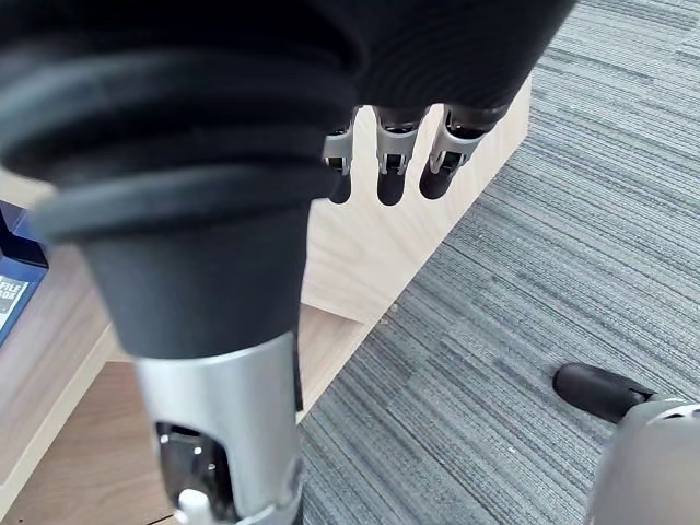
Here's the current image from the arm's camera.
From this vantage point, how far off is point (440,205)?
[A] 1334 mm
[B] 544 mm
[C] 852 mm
[B] 544 mm

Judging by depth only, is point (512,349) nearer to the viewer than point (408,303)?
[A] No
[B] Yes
[B] Yes

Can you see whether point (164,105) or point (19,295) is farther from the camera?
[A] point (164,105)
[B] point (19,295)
[B] point (19,295)

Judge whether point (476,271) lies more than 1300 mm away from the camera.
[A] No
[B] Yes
[A] No

